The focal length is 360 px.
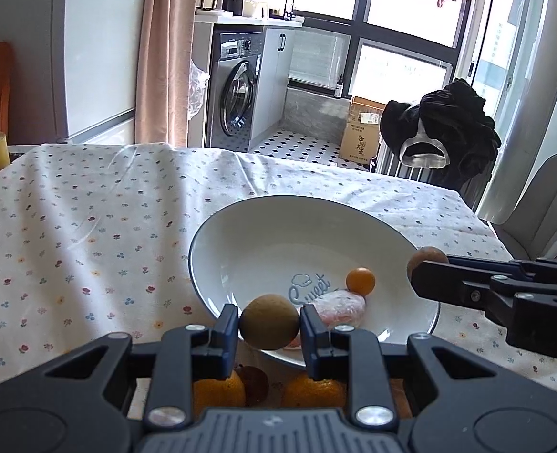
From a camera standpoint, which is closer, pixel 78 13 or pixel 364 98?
pixel 78 13

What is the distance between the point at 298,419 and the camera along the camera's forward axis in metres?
0.06

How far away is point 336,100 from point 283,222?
2.56 m

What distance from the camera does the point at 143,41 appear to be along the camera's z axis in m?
1.01

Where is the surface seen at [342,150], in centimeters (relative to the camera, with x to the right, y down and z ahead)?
(46.2, -54.8, 248.9)

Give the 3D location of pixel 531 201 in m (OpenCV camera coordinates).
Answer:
(0.904, -0.089, 1.028)

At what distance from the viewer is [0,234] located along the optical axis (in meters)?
0.28

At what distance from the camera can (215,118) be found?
1.70 m

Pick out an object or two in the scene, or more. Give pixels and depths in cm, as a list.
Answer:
- brown fruit [269, 321]: 14.0 cm
- tiny orange kumquat [361, 281]: 29.3 cm
- white plate [227, 235]: 31.0 cm

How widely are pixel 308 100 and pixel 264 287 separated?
2.68m

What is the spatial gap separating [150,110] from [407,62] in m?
2.13

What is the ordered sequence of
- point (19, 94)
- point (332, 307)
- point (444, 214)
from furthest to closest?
point (19, 94), point (444, 214), point (332, 307)

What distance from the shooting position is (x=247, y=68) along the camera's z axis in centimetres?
184.4

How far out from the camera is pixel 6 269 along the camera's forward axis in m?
0.25

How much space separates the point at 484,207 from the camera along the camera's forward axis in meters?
1.24

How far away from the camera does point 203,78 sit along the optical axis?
1398 millimetres

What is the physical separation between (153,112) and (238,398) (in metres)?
1.18

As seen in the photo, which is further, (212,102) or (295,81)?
(295,81)
